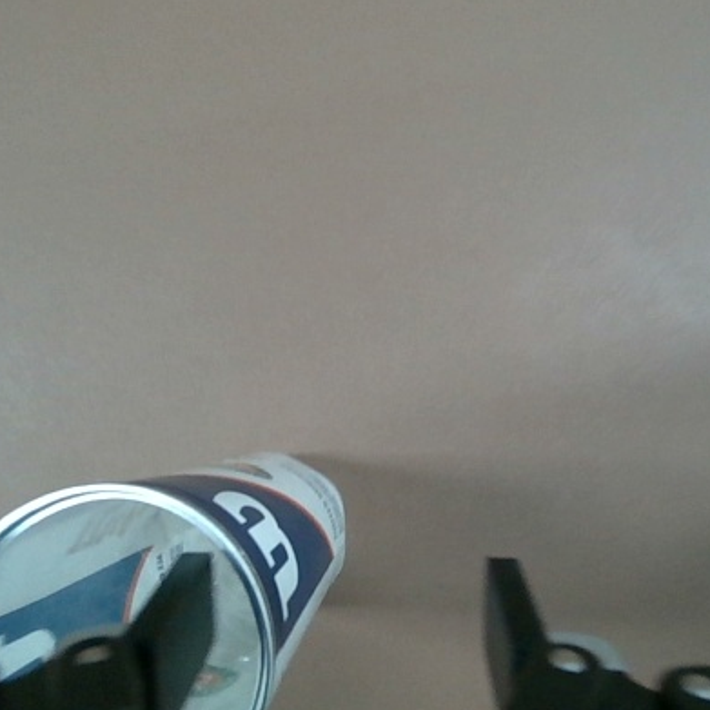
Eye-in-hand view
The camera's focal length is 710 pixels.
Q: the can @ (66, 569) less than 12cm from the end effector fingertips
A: Yep
